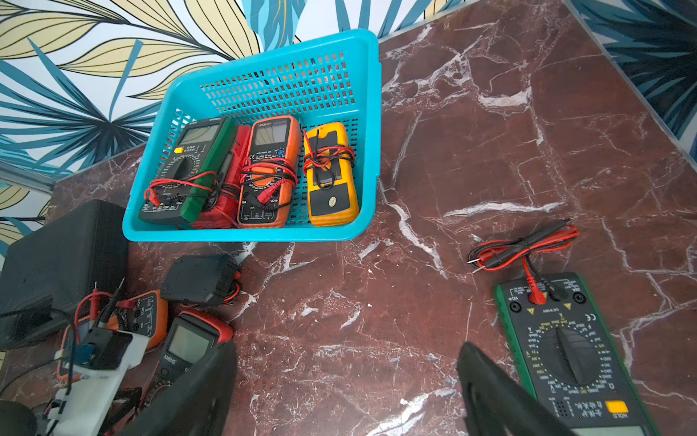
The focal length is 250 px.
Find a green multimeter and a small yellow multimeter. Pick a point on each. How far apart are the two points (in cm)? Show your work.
Green multimeter: pixel (197, 155), depth ~ 35.0 cm
Small yellow multimeter: pixel (330, 156), depth ~ 34.2 cm
Difference across the image ~ 19.1 cm
Depth difference = 35.0 - 34.2 = 0.8 cm
Total distance = sqrt(difference across the image**2 + depth difference**2) = sqrt(19.1**2 + 0.8**2) = 19.1 cm
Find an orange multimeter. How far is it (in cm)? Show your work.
Position in the image: (269, 177)
Opposite edges: (242, 169), (296, 174)
Apparent size = sqrt((296 - 242)**2 + (174 - 169)**2) = 54 px
Physical size ~ 8.4 cm
Distance from the camera = focal length * physical size / apparent size = 250 * 8.4 / 54 = 38.9 cm
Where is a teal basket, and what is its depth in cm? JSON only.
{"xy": [316, 80], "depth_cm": 37.8}
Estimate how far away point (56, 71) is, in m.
0.431
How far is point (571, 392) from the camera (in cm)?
21.7
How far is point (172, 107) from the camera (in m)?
0.403
